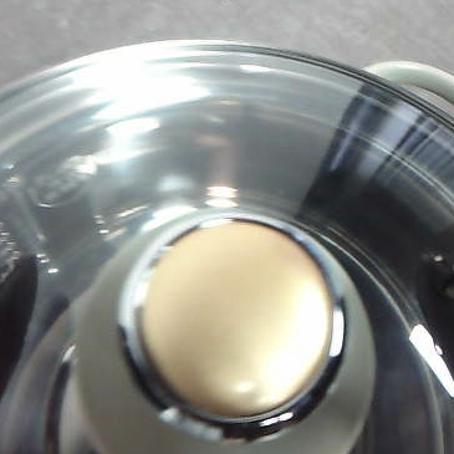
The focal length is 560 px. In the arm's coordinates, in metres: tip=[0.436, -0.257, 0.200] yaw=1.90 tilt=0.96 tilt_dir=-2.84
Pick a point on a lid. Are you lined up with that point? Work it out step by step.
Lid: pixel (116, 157)
Where the gripper would land if lowered straight down: (228, 271)
Offset right in the picture ≈ -0.042 m
Offset up in the picture ≈ 0.073 m
Picture right, in the arm's axes = (cos(yaw), sin(yaw)) = (cos(1.90), sin(1.90)) = (-0.323, 0.946)
Picture up, in the arm's axes = (-sin(yaw), cos(yaw)) = (-0.946, -0.323)
Move = offset right × picture right + offset up × picture up = -0.042 × (-0.323, 0.946) + 0.073 × (-0.946, -0.323) = (-0.055, -0.063) m
Goal = tip + move = (0.436, -0.257) + (-0.055, -0.063) = (0.381, -0.320) m
Distance to move = √((-0.055)² + (-0.063)²) = 0.084 m
Lined up (within 0.02 m)? 0.084 ≥ 0.02, so no
